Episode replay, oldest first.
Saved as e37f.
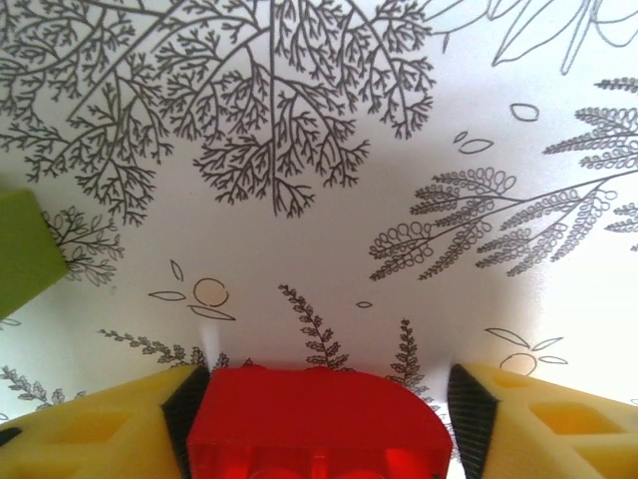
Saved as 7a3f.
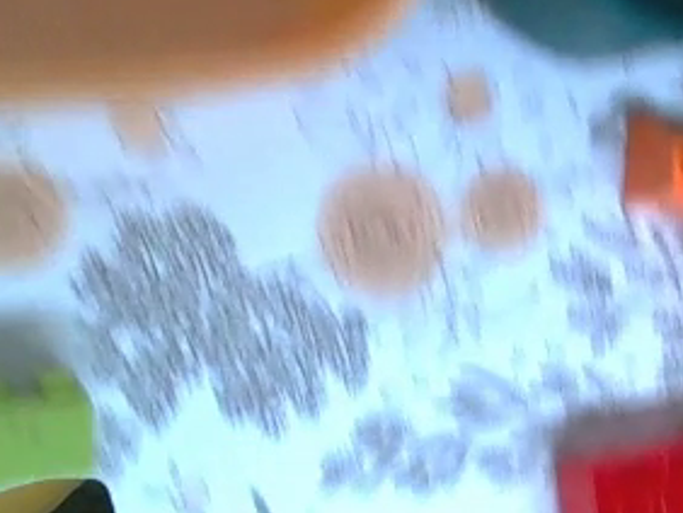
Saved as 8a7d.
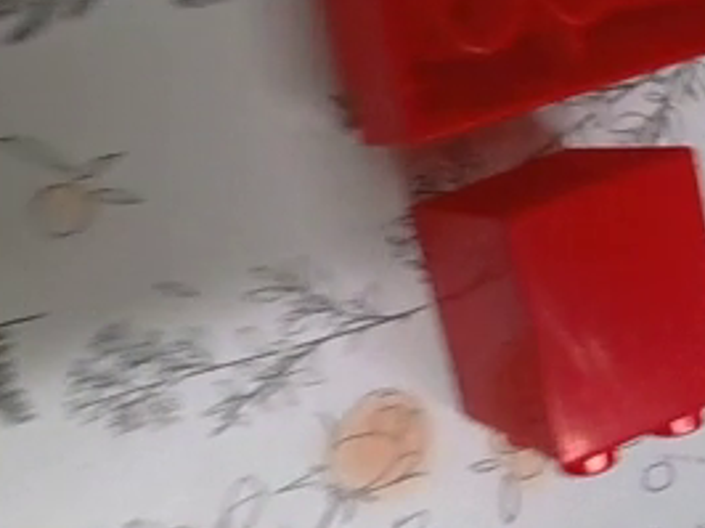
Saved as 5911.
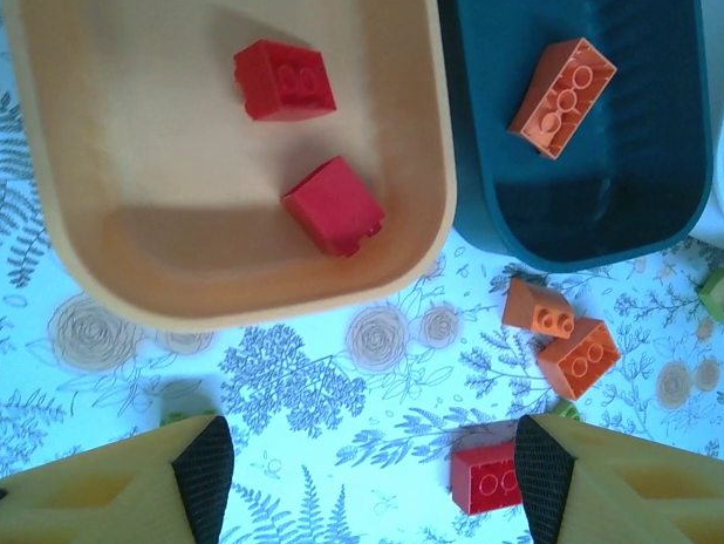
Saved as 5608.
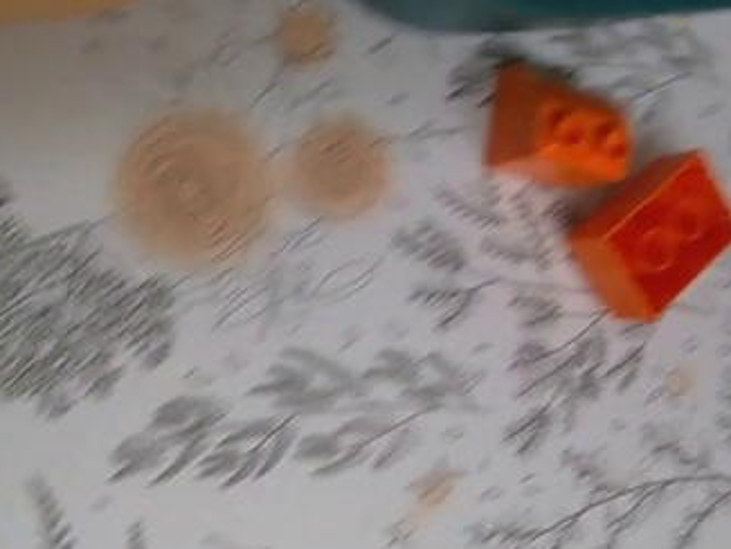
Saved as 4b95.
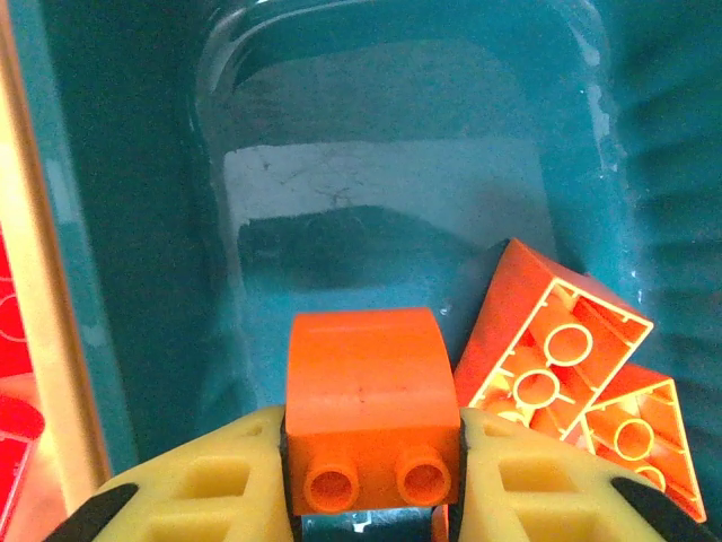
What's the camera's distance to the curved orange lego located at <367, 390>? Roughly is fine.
81 mm

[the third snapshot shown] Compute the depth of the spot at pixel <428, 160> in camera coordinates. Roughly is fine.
173 mm

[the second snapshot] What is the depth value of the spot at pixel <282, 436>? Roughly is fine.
275 mm

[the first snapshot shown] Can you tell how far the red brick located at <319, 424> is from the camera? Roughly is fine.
72 mm

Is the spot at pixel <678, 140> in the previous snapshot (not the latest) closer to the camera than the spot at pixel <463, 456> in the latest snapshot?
No

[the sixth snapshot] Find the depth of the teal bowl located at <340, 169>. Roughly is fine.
142 mm

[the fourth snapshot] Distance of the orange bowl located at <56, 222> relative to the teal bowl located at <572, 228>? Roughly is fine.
293 mm

